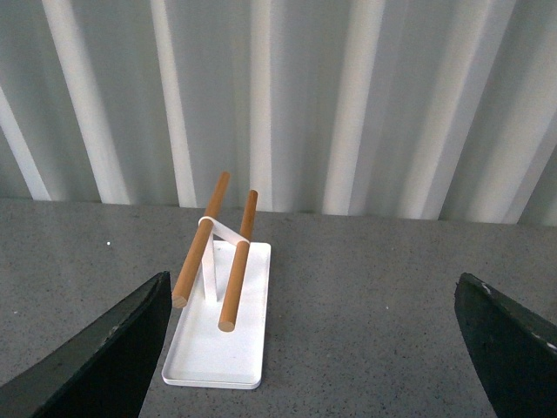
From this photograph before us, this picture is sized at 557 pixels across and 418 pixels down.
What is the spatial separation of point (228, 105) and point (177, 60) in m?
0.123

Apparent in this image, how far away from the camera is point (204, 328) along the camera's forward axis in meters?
0.437

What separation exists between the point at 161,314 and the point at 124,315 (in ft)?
0.051

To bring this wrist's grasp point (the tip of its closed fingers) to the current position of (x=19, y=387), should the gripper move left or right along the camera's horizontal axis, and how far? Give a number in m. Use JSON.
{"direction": "left", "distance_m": 0.053}

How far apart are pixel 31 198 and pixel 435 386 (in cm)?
78.7

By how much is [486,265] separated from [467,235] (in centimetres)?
8.8

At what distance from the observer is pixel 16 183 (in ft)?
2.265

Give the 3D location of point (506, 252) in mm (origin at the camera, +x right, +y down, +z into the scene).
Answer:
(406, 66, 611)

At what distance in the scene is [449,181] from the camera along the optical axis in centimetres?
65.5

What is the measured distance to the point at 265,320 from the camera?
455 millimetres

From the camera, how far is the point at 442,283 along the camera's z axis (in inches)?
20.94

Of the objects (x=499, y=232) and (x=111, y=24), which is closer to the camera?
(x=111, y=24)

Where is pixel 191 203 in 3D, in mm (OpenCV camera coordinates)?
(-171, -22, 683)

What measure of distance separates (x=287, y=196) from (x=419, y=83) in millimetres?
303

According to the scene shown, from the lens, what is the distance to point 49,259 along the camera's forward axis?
541mm

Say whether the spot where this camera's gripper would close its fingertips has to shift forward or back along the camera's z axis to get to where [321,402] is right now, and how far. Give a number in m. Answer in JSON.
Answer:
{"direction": "forward", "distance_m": 0.262}

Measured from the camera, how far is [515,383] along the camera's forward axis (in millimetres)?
78

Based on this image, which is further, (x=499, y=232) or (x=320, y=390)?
(x=499, y=232)

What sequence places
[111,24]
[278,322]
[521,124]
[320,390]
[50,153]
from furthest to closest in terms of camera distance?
[50,153] > [521,124] > [111,24] > [278,322] > [320,390]

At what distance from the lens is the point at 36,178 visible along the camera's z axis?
0.658m

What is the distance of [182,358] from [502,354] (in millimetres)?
382

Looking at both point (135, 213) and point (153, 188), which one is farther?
point (153, 188)

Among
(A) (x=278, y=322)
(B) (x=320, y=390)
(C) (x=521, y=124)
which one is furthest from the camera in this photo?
(C) (x=521, y=124)

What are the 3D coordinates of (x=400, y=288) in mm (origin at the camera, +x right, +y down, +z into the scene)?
(183, 111, 518)

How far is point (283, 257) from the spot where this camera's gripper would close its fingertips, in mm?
469

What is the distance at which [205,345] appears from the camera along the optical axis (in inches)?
16.38

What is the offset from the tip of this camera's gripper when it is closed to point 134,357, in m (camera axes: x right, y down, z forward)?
(-0.042, 0.011, -0.023)
